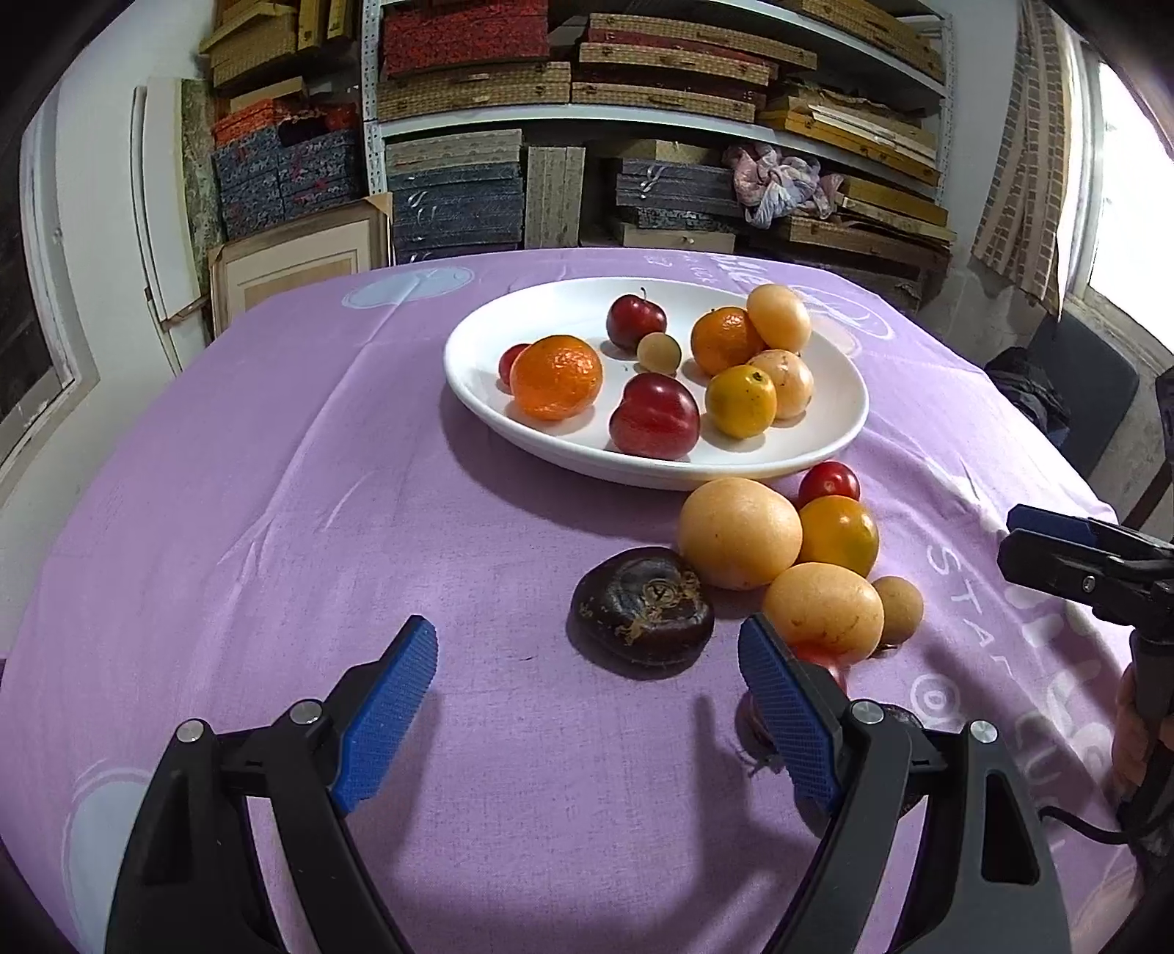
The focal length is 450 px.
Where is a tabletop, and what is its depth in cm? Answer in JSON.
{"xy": [257, 514], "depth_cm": 19.4}
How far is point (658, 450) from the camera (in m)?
0.194
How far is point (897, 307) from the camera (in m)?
1.232
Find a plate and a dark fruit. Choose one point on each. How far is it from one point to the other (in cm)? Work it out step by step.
Plate: pixel (844, 434), depth ≈ 19.3 cm
Dark fruit: pixel (643, 607), depth ≈ 14.2 cm
Gap in the image plane ≈ 12.6 cm
Depth gap = 19.3 - 14.2 = 5.1 cm
Total distance = sqrt(gap in the image plane^2 + depth gap^2) = sqrt(12.6^2 + 5.1^2) = 13.6 cm
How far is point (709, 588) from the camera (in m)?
0.171
